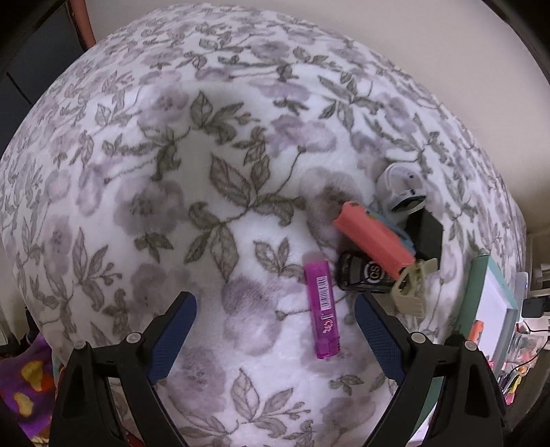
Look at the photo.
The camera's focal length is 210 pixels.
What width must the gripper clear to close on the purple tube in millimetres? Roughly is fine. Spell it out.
nineteen millimetres
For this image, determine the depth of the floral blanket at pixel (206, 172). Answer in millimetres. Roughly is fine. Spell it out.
one hundred seventy-one millimetres
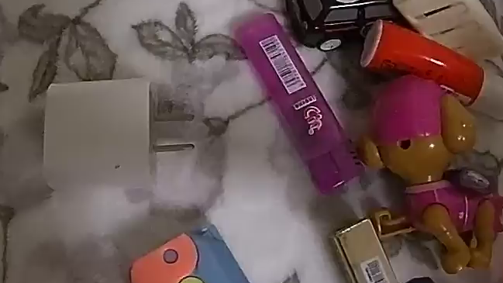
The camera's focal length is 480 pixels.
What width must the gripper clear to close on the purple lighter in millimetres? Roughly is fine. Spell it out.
twenty millimetres
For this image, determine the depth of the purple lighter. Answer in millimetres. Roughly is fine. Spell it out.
one hundred eighty-seven millimetres
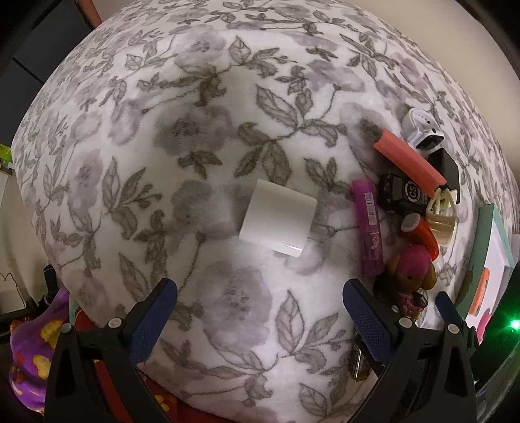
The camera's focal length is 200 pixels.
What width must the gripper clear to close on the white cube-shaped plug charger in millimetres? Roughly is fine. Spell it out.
forty-one millimetres
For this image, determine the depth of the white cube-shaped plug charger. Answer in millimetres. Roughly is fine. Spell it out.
one hundred twenty-three millimetres
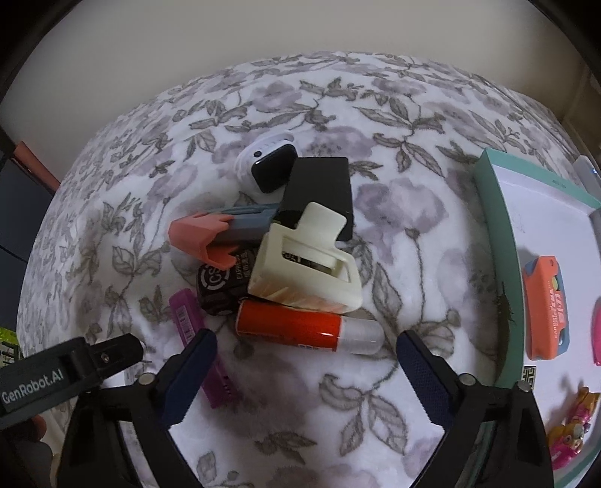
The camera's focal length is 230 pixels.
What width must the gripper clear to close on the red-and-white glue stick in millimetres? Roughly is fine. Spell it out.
nineteen millimetres
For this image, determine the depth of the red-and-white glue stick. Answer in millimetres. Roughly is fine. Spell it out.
one hundred seven millimetres
